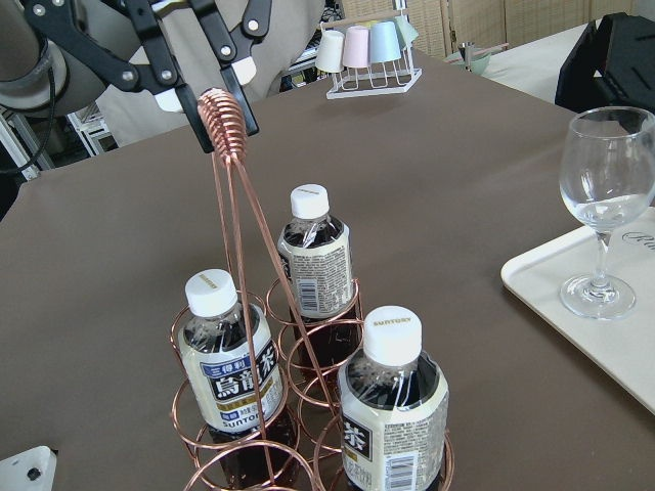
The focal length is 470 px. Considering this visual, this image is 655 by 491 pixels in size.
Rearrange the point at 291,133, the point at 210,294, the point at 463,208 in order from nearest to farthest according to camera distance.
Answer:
1. the point at 210,294
2. the point at 463,208
3. the point at 291,133

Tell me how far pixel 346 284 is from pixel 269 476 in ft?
0.525

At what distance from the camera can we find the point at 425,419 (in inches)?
9.76

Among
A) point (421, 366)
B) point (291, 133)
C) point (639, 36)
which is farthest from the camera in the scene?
point (291, 133)

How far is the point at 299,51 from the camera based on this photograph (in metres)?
1.945

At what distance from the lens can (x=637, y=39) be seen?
89.7 cm

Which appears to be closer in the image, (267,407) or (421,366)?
(421,366)

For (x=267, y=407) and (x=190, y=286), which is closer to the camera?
(x=190, y=286)

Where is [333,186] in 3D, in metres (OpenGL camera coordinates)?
(0.008, 0.104, -0.853)

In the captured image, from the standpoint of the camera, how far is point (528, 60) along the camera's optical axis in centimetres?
141.5

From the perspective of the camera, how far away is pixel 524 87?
1262mm

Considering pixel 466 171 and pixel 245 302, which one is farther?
pixel 466 171

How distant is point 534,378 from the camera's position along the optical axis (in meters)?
0.441

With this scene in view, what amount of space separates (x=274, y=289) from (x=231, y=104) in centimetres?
42.5

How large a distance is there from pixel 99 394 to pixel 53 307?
26.5cm

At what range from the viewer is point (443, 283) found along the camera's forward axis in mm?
577

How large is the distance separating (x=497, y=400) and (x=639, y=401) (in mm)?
113

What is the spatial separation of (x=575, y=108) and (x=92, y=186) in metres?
1.102

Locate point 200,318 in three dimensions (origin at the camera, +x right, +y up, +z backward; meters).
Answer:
(-0.079, -0.046, -0.291)

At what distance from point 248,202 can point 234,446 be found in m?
0.615

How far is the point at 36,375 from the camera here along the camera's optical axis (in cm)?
63.2

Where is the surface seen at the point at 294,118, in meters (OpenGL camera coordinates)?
(-0.089, 0.324, -1.217)

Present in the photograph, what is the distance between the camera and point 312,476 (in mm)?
322
